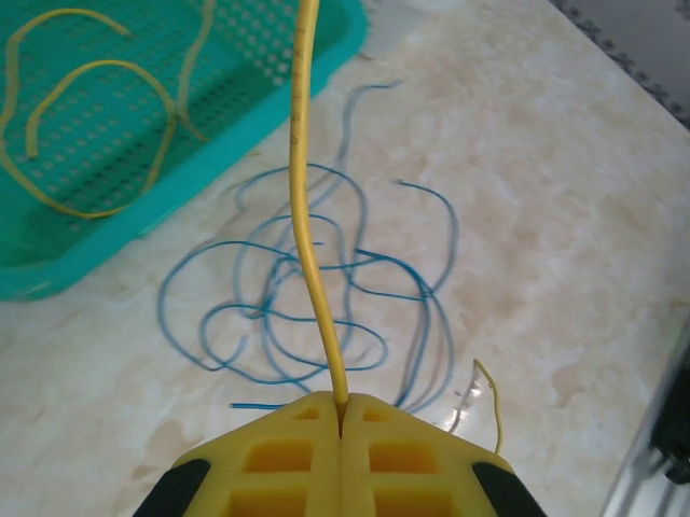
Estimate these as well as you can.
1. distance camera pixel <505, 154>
39.9 cm
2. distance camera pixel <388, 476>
6.1 cm
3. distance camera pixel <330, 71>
24.6 cm
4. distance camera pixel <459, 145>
38.8 cm
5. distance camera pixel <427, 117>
38.7 cm
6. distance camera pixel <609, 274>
39.0 cm
